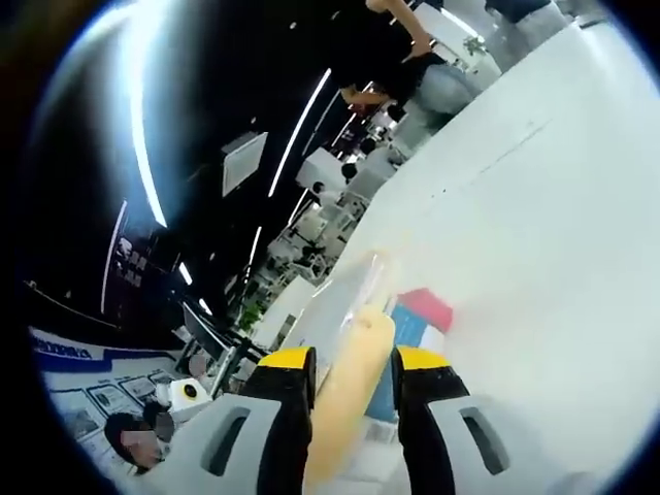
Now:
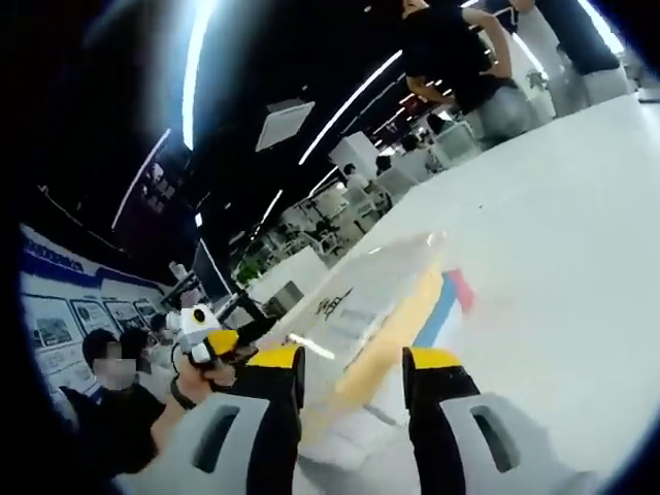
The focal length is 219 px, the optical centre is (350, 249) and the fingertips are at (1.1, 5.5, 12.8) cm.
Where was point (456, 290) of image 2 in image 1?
[427, 313]
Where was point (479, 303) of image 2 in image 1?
[456, 319]
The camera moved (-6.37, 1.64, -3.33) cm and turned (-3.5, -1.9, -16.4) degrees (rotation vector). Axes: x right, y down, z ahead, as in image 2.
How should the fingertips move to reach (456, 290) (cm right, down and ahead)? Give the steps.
Same point in image 1: (427, 313)
Lens distortion: too large to triangulate
Estimated depth ≈ 18.8 cm
Right of the camera ≈ 10.1 cm
Down from the camera ≈ 3.8 cm
From the fingertips = (right, down, depth) - fingertips = (10.1, 3.8, 18.8) - (1.1, 5.5, 12.8) = (9.0, -1.7, 6.0) cm
Would closing now pinch that exact spot? no
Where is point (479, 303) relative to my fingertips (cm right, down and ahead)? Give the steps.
Same point in image 1: (456, 319)
Lens distortion: too large to triangulate
Estimated depth ≈ 21.3 cm
Right of the camera ≈ 14.7 cm
Down from the camera ≈ 6.1 cm
From the fingertips = (right, down, depth) - fingertips = (14.7, 6.1, 21.3) - (1.1, 5.5, 12.8) = (13.6, 0.6, 8.5) cm
Would closing now pinch that exact spot? no
